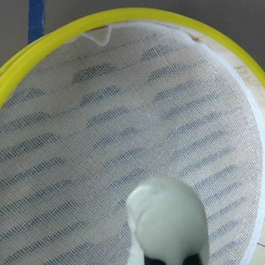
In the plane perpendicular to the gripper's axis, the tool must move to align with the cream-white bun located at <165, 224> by 0.00 m to the left and 0.02 m up.
